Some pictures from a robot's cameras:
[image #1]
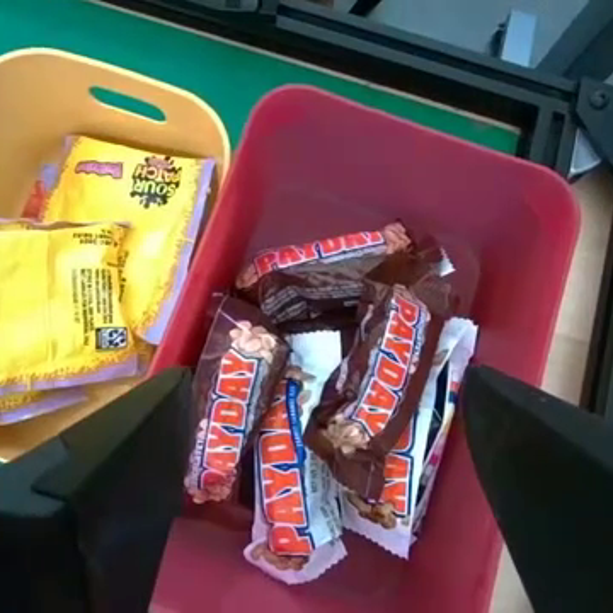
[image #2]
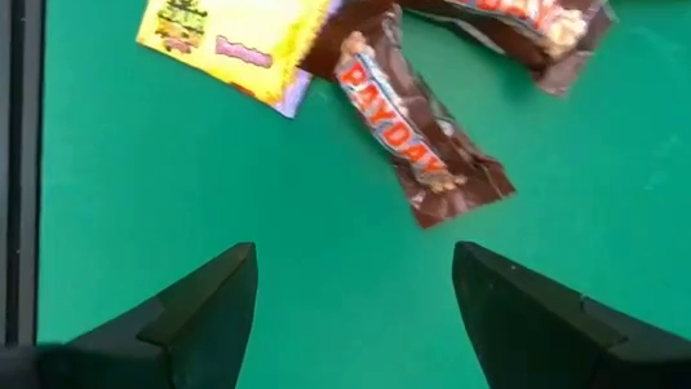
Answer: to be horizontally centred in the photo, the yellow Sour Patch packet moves right.
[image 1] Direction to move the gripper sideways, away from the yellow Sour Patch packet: right.
